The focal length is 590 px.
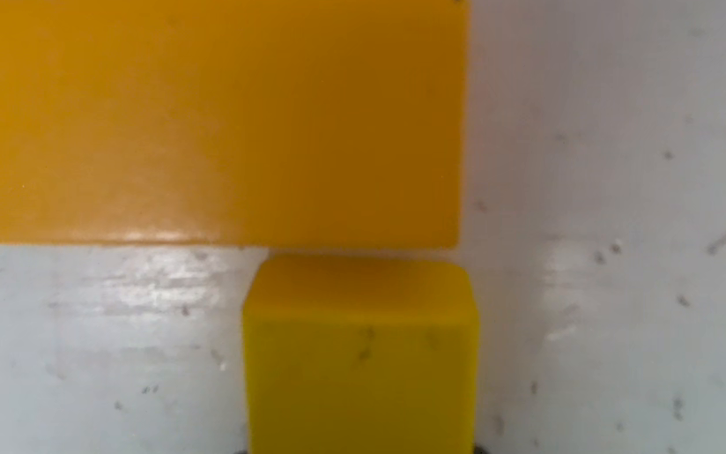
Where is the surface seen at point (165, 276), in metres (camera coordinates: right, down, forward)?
(-0.029, 0.006, 0.088)

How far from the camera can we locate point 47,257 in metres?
0.09

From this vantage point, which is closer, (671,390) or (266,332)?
(266,332)

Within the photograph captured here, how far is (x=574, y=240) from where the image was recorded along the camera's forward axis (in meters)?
0.09

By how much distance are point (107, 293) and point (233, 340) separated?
2.0 centimetres

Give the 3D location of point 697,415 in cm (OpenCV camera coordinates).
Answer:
(5.1, 2.6, 9.6)

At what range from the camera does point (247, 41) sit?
0.06 meters

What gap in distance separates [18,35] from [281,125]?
3.0cm

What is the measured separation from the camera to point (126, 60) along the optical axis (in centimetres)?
6.2

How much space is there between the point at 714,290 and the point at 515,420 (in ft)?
0.11

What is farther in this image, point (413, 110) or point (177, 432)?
point (177, 432)

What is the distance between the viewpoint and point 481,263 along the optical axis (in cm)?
8.7

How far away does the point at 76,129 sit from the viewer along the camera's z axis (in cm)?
6.5

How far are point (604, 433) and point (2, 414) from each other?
95 millimetres

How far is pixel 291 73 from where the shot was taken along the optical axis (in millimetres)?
62

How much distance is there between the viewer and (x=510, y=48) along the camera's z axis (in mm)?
75

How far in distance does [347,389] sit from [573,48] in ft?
0.16

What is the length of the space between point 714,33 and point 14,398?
11.3 cm

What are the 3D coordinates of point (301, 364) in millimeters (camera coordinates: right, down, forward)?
(-7, 15, 74)

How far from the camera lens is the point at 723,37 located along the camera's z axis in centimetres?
7.4
